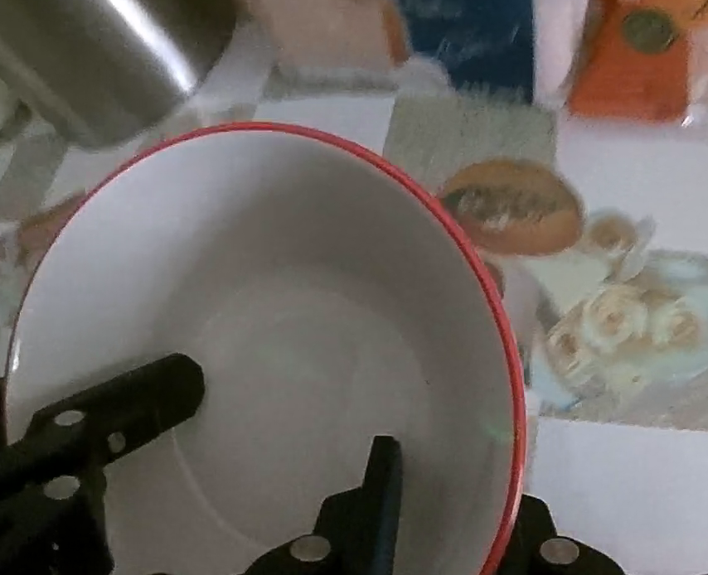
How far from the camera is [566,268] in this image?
0.161 m

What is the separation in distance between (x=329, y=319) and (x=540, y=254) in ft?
0.260

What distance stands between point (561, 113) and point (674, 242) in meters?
0.067

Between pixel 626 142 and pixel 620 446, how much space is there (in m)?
0.113

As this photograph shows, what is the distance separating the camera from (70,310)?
0.112 meters

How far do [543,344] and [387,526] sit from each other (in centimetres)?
9.6

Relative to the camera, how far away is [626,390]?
5.63 inches

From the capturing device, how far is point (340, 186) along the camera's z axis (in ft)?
0.333

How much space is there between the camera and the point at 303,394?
133mm

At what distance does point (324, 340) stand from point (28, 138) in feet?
0.940

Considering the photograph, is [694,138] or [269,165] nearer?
[269,165]

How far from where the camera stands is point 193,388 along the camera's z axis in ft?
0.435

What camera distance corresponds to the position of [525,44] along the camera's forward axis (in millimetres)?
150

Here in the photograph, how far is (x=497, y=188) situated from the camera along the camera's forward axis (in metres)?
0.177

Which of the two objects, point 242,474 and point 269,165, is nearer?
point 269,165

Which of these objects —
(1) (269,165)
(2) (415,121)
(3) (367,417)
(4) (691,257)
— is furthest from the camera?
(2) (415,121)

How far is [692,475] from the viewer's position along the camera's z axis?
12.8cm

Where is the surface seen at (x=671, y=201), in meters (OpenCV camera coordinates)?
(0.114, -0.033, 0.157)

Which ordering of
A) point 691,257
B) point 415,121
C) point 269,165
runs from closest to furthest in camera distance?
1. point 269,165
2. point 691,257
3. point 415,121

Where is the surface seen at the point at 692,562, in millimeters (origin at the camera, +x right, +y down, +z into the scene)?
(106, 88, 118)

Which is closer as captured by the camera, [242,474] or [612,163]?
[242,474]

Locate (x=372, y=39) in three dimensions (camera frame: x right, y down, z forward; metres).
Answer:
(0.004, -0.092, 0.173)
